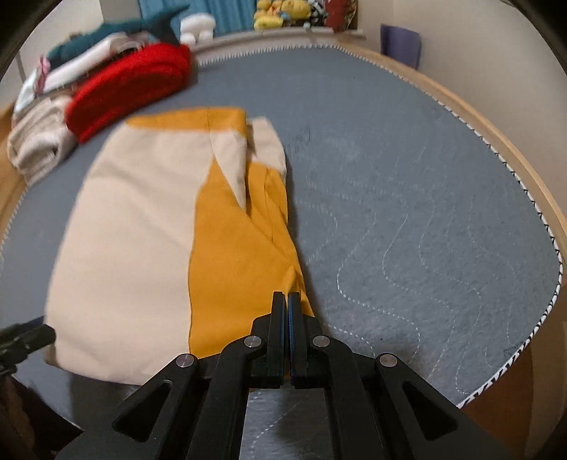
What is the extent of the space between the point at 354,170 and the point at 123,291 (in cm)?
32.0

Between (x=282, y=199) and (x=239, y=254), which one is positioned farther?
(x=282, y=199)

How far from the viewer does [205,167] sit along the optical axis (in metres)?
0.217

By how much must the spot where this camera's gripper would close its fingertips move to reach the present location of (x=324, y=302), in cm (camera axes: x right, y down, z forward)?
(3.8, 2.4, 7.8)

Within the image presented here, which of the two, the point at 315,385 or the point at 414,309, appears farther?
the point at 414,309

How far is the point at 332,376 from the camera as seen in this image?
0.200 feet

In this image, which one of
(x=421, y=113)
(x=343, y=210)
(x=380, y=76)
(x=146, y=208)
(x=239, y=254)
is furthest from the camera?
(x=380, y=76)

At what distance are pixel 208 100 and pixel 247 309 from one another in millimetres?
611

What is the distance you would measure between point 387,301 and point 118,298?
256mm

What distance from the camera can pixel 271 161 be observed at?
25.2 cm

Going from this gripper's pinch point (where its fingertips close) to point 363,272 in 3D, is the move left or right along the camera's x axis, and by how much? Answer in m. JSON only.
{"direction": "right", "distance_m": 0.081}

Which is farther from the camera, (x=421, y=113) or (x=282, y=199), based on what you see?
(x=421, y=113)

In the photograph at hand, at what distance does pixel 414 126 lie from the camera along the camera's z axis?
0.369 m

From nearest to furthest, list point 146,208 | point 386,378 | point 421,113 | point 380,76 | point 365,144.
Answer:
point 386,378 < point 146,208 < point 365,144 < point 421,113 < point 380,76

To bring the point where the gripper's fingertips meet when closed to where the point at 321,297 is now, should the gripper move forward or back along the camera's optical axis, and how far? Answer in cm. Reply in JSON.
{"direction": "forward", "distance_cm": 8.0}

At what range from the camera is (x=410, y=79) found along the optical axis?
1.716ft

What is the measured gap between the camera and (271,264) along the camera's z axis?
0.164 meters

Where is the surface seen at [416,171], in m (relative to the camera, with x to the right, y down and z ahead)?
(0.212, -0.110, 0.293)

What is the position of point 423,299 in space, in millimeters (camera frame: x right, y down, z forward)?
(148, 63, 195)

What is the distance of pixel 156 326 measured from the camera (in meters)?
0.141

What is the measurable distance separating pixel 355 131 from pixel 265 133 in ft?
0.601

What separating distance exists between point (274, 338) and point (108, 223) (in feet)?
0.706

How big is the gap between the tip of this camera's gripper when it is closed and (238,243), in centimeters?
6.5

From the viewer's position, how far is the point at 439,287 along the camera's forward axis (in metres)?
0.198

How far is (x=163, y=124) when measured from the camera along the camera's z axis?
0.820ft

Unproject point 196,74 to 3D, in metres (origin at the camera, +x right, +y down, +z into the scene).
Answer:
(-0.414, -0.782, 0.756)

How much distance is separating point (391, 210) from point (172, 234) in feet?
0.830
